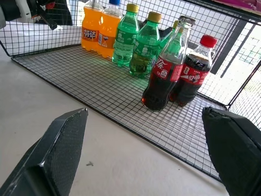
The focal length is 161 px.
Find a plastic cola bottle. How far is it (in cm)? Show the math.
Position in the image: (195, 71)
Edge pixels: (180, 106), (209, 35)
Size in pixels = sqrt((209 - 180)^2 + (106 - 35)^2) = 77 px
Physical size: about 15.8 cm
Depth = focal length * physical size / size in pixels = 161 * 15.8 / 77 = 33.0 cm
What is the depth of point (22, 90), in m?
0.288
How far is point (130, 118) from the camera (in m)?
0.298
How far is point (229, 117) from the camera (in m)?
0.077
